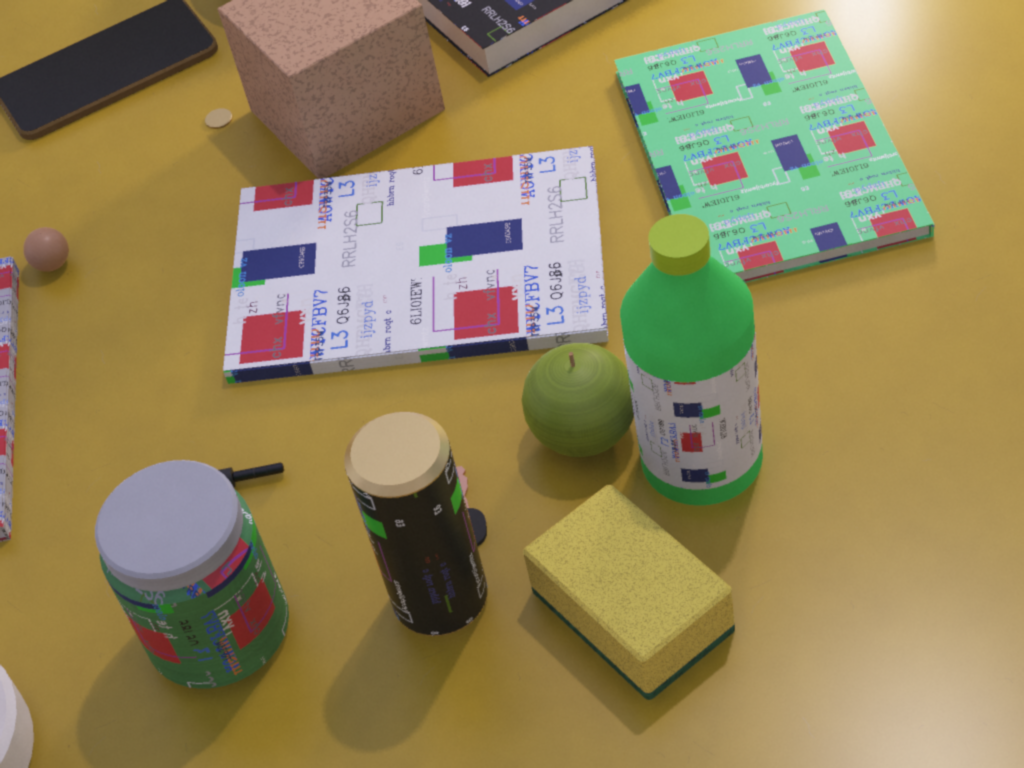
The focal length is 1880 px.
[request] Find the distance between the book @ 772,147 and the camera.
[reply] 120.4 cm.
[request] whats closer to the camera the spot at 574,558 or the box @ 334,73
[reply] The spot at 574,558.
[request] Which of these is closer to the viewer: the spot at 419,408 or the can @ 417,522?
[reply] The can @ 417,522.
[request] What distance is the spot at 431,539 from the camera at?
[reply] 94.6 cm.
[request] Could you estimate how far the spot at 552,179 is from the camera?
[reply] 121.4 cm.
